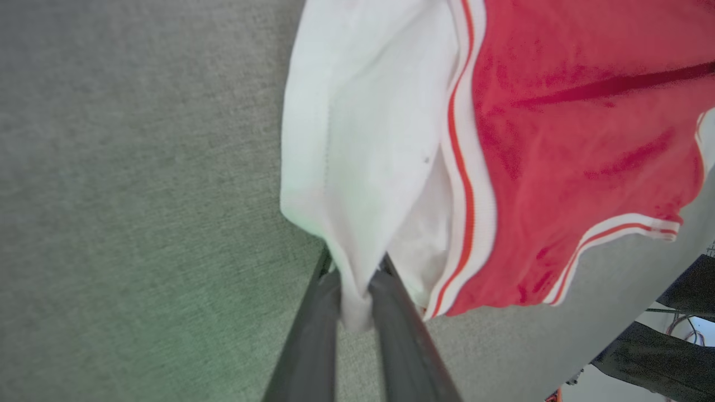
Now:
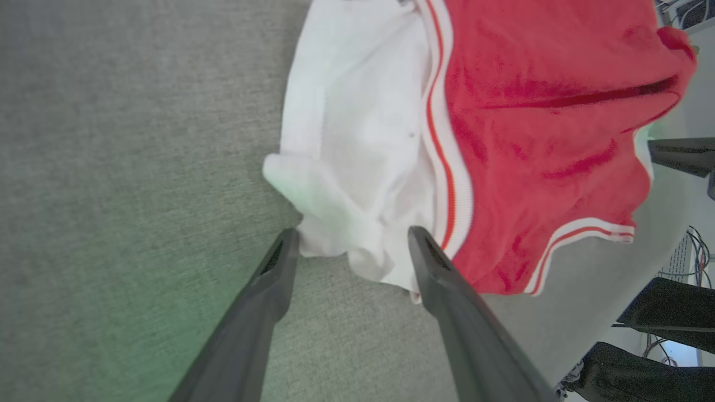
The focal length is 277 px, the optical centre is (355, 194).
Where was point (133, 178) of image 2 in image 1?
[124, 216]
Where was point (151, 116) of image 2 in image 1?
[134, 147]
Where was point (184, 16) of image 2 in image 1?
[160, 22]
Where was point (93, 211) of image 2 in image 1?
[88, 252]
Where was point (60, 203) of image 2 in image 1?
[53, 246]
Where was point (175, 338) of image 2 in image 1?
[183, 368]
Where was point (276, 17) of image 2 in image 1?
[266, 12]
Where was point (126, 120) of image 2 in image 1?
[109, 153]
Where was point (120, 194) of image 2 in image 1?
[113, 234]
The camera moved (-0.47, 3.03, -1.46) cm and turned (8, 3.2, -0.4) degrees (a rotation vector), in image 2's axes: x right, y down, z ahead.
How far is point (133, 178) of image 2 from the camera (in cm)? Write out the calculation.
Same point in image 1: (124, 216)
Lens distortion: small
With the camera's turn undone = (124, 216) rotated by (-8, -3.2, 0.4) degrees = (91, 256)
Disparity in y = 256 - 178 = 78 px
Pixels from centre = 256 - 194 = 62 px
Depth = (focal length · move down - pixels from centre · move ahead) / disparity = (277 · 3.03 - 62 · (-1.46)) / 78 = (839.31 - (-90.52)) / 78 = 929.83 / 78 = 11.9 cm
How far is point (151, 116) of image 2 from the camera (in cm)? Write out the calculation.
Same point in image 1: (134, 147)
Lens distortion: small
With the camera's turn undone = (134, 147) rotated by (-8, -3.2, 0.4) degrees = (111, 183)
Disparity in y = 183 - 116 = 67 px
Pixels from centre = 183 - 194 = -11 px
Depth = (focal length · move down - pixels from centre · move ahead) / disparity = (277 · 3.03 - (-11) · (-1.46)) / 67 = (839.31 - 16.06) / 67 = 823.25 / 67 = 12.3 cm
